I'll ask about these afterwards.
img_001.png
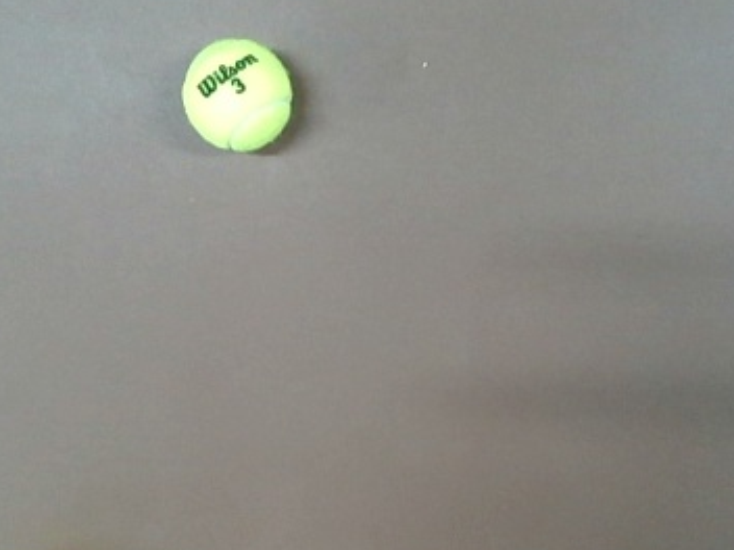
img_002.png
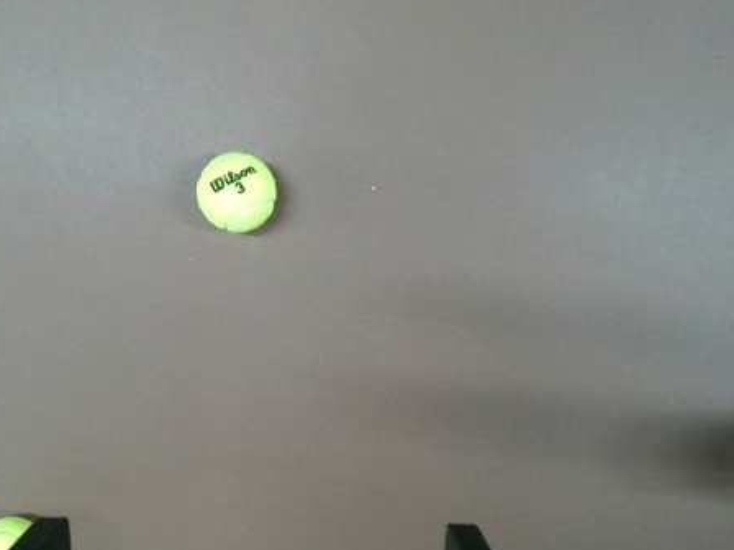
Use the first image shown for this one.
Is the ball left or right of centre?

Left

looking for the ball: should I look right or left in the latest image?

Left

